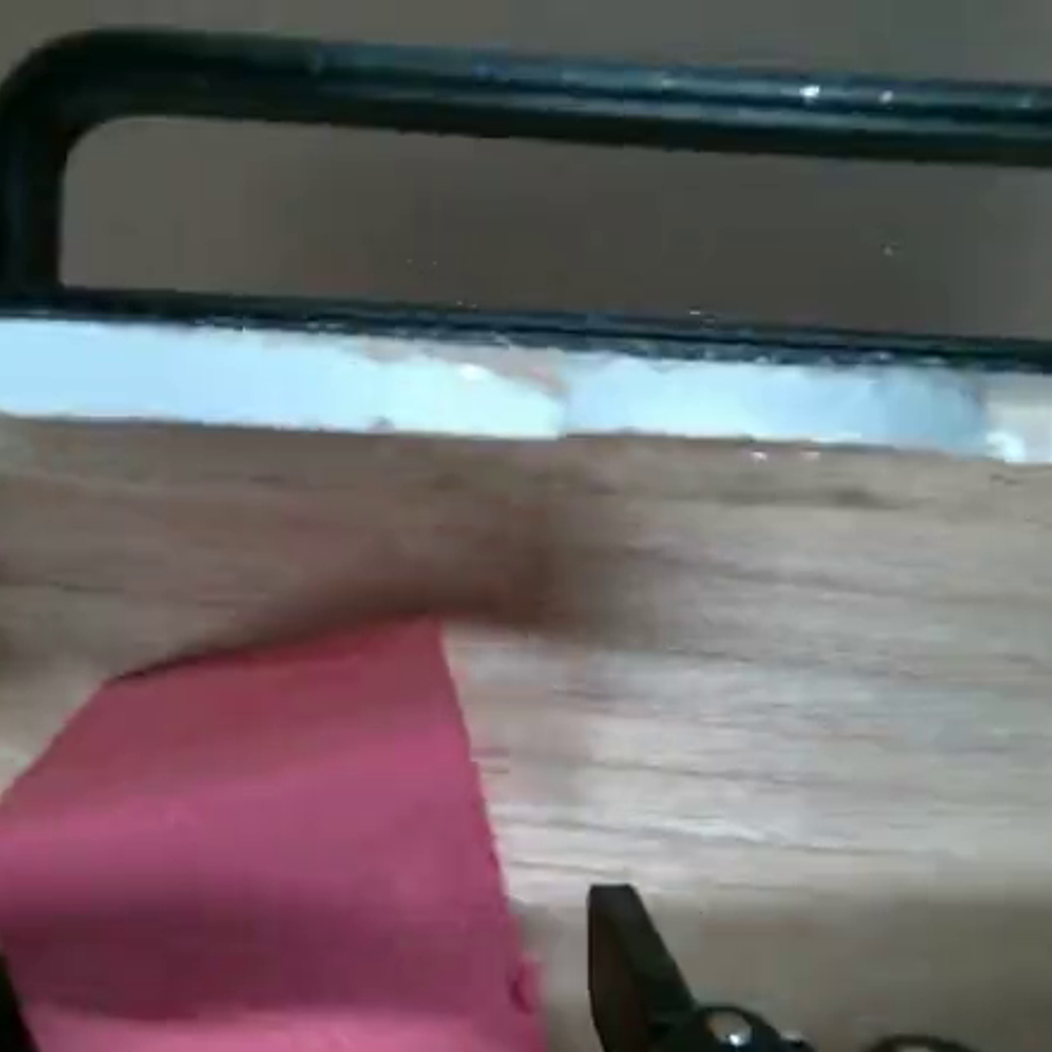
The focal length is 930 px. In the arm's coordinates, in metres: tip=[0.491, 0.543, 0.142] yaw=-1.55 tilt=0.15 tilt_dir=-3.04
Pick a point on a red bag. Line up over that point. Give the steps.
Red bag: pixel (265, 905)
Spot straight below the gripper: (347, 898)
Offset right in the image ≈ -0.008 m
Offset up in the image ≈ 0.026 m
Image right, in the arm's axes = (cos(yaw), sin(yaw)) = (cos(-1.55), sin(-1.55)) = (0.021, -1.000)
Image up, in the arm's axes = (-sin(yaw), cos(yaw)) = (1.000, 0.021)
Move = offset right × image right + offset up × image up = -0.008 × (0.021, -1.000) + 0.026 × (1.000, 0.021) = (0.026, 0.009) m
Target = tip + move = (0.491, 0.543) + (0.026, 0.009) = (0.517, 0.552) m
Length of the move = √(0.026² + 0.009²) = 0.028 m
Lined up already (within 0.02 m)? 0.028 ≥ 0.02, so no
